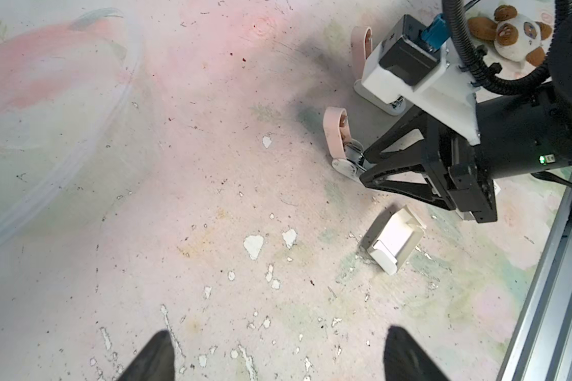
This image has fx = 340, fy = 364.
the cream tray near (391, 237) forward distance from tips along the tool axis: 205mm
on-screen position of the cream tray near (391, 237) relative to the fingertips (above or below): above
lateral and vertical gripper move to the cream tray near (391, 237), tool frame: 117mm to the right / 144mm down
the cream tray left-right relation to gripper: right
